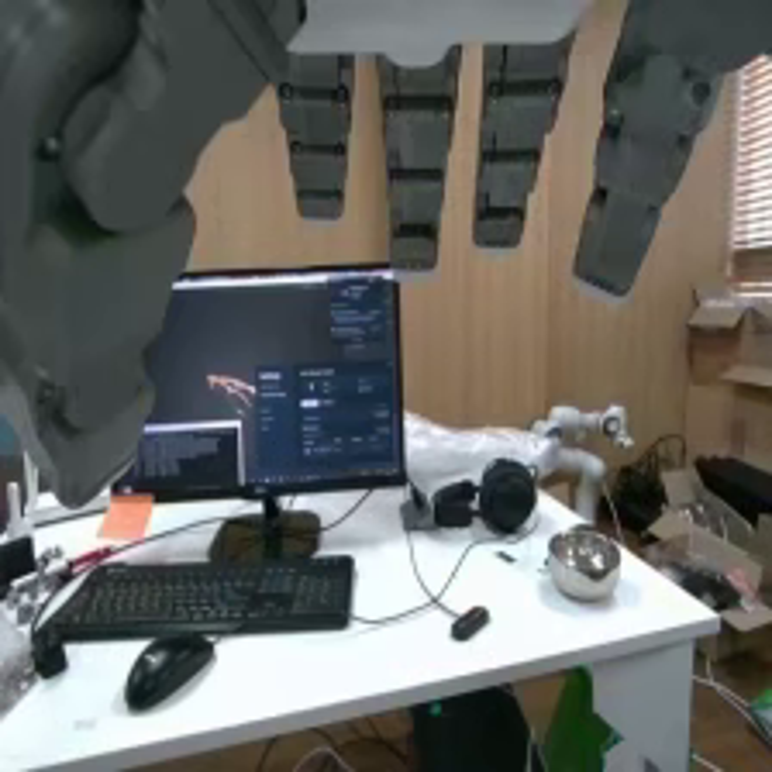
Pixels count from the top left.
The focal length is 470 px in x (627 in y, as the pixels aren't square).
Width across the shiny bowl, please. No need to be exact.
Close to 11 centimetres.
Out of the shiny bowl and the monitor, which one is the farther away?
The monitor is further.
